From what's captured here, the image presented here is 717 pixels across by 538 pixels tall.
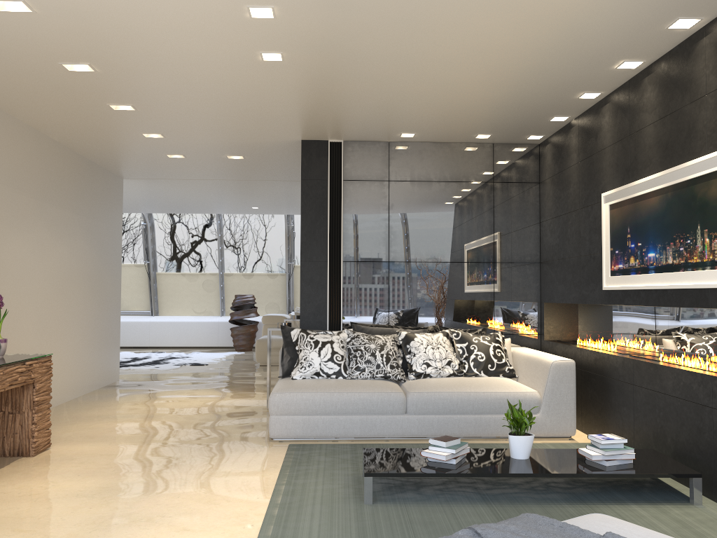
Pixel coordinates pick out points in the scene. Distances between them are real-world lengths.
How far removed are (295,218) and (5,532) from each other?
1117 cm

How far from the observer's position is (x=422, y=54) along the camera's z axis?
432 cm

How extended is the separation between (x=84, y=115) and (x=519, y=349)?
4.83 metres

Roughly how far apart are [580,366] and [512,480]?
75.6 inches

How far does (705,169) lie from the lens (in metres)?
3.78

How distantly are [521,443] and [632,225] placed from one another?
1.93 meters

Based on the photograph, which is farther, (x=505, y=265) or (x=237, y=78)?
(x=505, y=265)

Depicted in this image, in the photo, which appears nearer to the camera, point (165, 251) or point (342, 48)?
point (342, 48)

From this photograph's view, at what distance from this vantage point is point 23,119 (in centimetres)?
596

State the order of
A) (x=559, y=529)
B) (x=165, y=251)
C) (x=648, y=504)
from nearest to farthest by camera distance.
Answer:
1. (x=559, y=529)
2. (x=648, y=504)
3. (x=165, y=251)

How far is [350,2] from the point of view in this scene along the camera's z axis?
3546 mm

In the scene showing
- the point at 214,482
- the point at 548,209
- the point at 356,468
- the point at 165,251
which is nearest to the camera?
the point at 214,482

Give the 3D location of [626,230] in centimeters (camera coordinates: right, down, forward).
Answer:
(207, -29, 480)

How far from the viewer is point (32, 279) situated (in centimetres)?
626

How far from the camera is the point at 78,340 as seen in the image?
7425mm

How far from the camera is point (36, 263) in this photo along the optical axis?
6330mm

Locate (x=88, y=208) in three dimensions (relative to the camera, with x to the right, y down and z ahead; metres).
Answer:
(-3.35, -0.75, 7.70)

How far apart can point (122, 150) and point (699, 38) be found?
19.5 feet

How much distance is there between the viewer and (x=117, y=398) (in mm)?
7349

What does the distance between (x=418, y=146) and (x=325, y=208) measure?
3.99ft

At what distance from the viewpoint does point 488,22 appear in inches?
150

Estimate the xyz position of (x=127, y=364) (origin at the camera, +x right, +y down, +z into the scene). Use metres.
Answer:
(-4.01, 1.66, 10.77)

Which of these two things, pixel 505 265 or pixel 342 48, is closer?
pixel 342 48
